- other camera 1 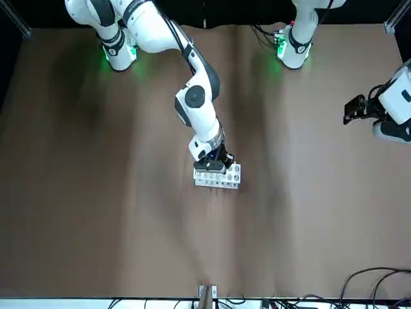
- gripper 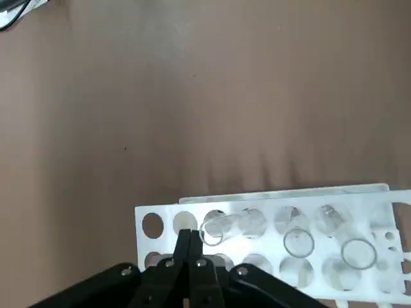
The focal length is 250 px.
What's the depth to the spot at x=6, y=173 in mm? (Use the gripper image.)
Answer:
438
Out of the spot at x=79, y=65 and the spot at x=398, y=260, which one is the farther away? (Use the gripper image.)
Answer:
spot at x=79, y=65
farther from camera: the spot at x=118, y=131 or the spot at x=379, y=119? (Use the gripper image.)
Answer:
spot at x=118, y=131
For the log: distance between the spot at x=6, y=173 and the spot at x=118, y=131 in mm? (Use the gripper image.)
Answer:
253
